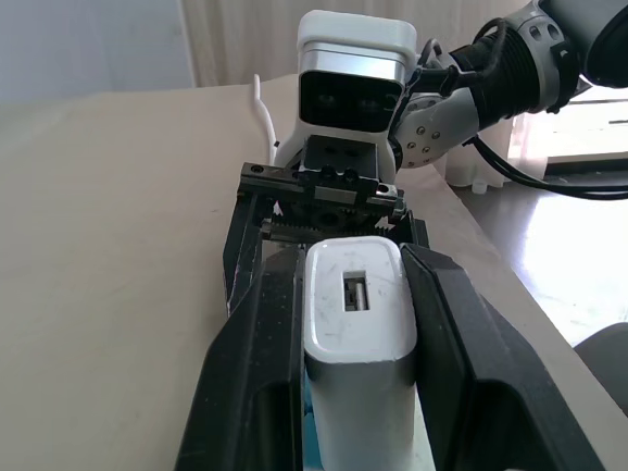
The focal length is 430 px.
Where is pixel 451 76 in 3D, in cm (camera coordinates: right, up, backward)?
(6.1, 7.0, -18.9)

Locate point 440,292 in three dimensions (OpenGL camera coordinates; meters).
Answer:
(0.022, -0.010, -0.076)

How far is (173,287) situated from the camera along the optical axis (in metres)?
0.22

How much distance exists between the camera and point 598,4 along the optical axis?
0.765 feet

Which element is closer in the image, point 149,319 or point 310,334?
point 310,334

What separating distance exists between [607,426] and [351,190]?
12.9 centimetres

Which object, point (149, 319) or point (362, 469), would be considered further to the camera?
point (149, 319)

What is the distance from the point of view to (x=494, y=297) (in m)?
0.21

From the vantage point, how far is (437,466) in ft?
0.24

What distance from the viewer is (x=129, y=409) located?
16.0 cm

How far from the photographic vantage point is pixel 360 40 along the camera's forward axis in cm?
15.7

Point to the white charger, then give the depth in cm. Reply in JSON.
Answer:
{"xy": [358, 339], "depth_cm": 7.7}

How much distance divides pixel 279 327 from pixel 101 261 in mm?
207

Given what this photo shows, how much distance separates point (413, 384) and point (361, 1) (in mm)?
1307

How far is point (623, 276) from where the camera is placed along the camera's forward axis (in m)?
1.29

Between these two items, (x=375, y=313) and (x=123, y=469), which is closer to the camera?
(x=375, y=313)

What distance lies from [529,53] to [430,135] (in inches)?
2.89

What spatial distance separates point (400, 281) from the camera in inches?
3.47
